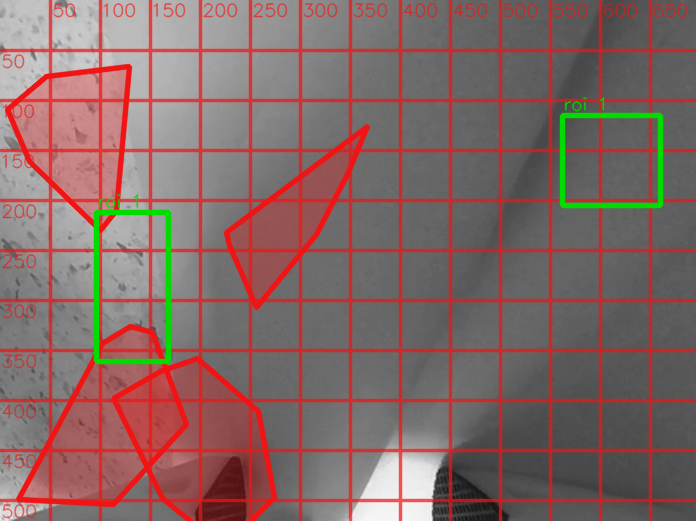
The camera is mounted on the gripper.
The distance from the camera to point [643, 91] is 58 millimetres.
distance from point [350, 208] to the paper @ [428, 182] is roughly 12 millimetres
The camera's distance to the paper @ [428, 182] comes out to 72 millimetres.
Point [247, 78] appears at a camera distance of 79 millimetres.
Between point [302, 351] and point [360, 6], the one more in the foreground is point [360, 6].
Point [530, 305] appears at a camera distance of 71 millimetres.
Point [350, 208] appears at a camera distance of 78 millimetres.
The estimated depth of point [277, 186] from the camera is 83 millimetres.
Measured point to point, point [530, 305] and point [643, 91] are 28 millimetres apart.
